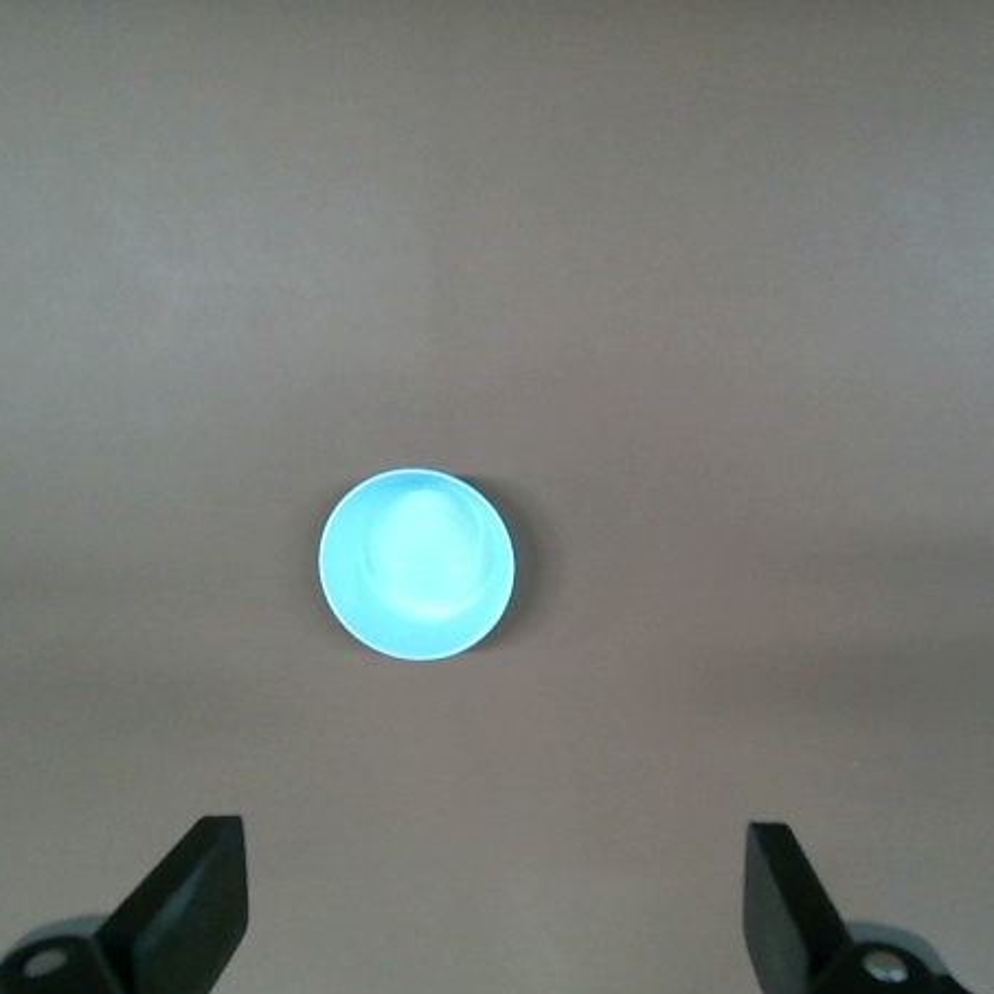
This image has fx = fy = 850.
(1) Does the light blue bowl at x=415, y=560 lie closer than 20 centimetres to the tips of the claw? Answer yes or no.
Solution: no
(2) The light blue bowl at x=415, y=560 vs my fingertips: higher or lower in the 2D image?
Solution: higher
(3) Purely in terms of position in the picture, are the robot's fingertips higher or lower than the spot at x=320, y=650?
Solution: lower
